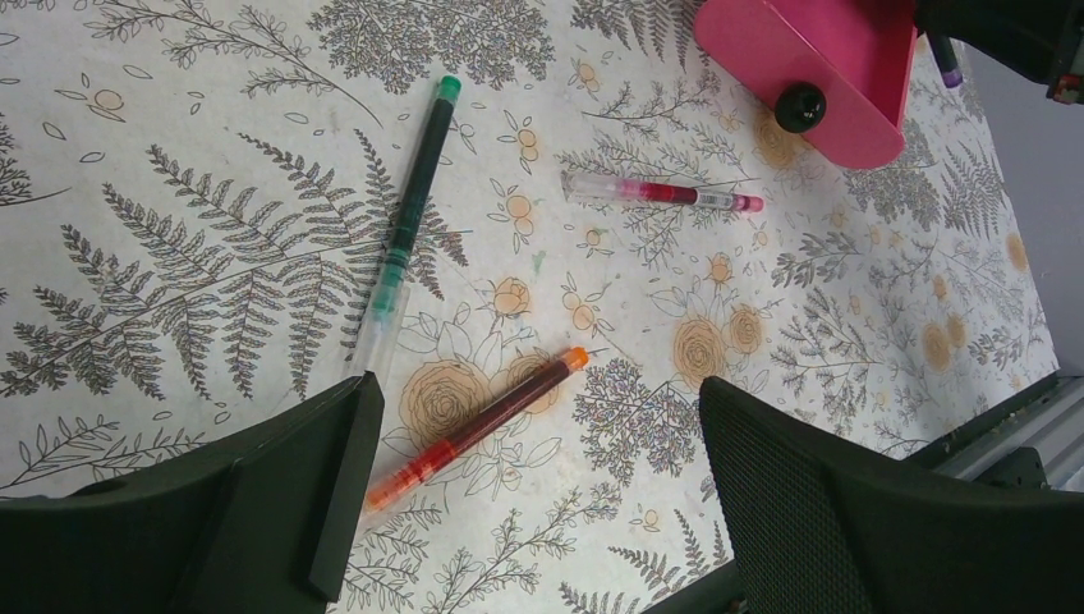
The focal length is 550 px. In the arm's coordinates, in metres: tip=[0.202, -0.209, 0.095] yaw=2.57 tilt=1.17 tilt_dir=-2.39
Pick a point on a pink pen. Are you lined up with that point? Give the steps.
Pink pen: at (584, 186)
Going straight down, the gripper lands at: (430, 400)
Error right in the picture: about 0.069 m
Error up in the picture: about 0.105 m
Picture right, in the arm's axes = (cos(yaw), sin(yaw)) = (cos(2.57), sin(2.57)) = (-0.841, 0.541)
Picture up, in the arm's axes = (-sin(yaw), cos(yaw)) = (-0.541, -0.841)
Move = error right * picture right + error up * picture up = 0.069 * (-0.841, 0.541) + 0.105 * (-0.541, -0.841) = (-0.115, -0.051) m
New position = tip + move = (0.202, -0.209) + (-0.115, -0.051) = (0.087, -0.260) m
Length of the move = sqrt((-0.115)^2 + (-0.051)^2) = 0.126 m
Lined up (within 0.02 m)? 0.126 >= 0.02, so no
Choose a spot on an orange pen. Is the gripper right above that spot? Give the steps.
Orange pen: at (441, 453)
Going straight down, the gripper lands at: (430, 400)
Error right in the picture: about 0.003 m
Error up in the picture: about -0.021 m
Picture right, in the arm's axes = (cos(yaw), sin(yaw)) = (cos(2.57), sin(2.57)) = (-0.841, 0.541)
Picture up, in the arm's axes = (-sin(yaw), cos(yaw)) = (-0.541, -0.841)
Move = error right * picture right + error up * picture up = 0.003 * (-0.841, 0.541) + (-0.021) * (-0.541, -0.841) = (0.009, 0.019) m
New position = tip + move = (0.202, -0.209) + (0.009, 0.019) = (0.211, -0.190) m
Length of the move = sqrt(0.009^2 + 0.019^2) = 0.021 m
Lined up (within 0.02 m)? 0.021 >= 0.02, so no
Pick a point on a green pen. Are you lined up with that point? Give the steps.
Green pen: at (377, 333)
Going straight down, the gripper lands at: (430, 400)
Error right in the picture: about -0.025 m
Error up in the picture: about 0.023 m
Picture right, in the arm's axes = (cos(yaw), sin(yaw)) = (cos(2.57), sin(2.57)) = (-0.841, 0.541)
Picture up, in the arm's axes = (-sin(yaw), cos(yaw)) = (-0.541, -0.841)
Move = error right * picture right + error up * picture up = -0.025 * (-0.841, 0.541) + 0.023 * (-0.541, -0.841) = (0.009, -0.033) m
New position = tip + move = (0.202, -0.209) + (0.009, -0.033) = (0.211, -0.242) m
Length of the move = sqrt(0.009^2 + (-0.033)^2) = 0.034 m
Lined up (within 0.02 m)? 0.034 >= 0.02, so no
